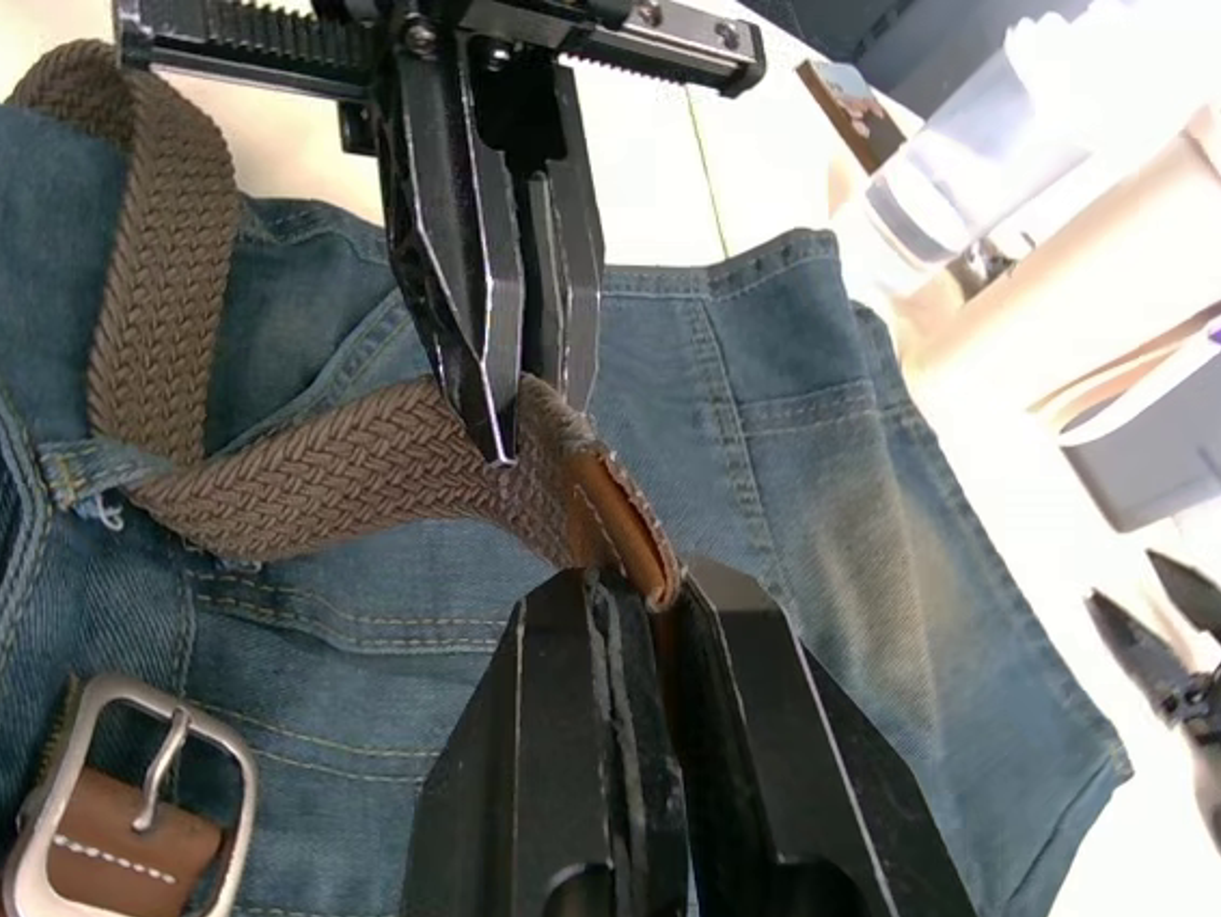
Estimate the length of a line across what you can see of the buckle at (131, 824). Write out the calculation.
True size ≈ 3.4 cm
Edges: (42, 792), (242, 866)
Size in pixels = sqrt((242 - 42)^2 + (866 - 792)^2) = 213 px
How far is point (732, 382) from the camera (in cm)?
34.5
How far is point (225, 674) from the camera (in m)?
0.185
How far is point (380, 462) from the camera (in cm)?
15.6
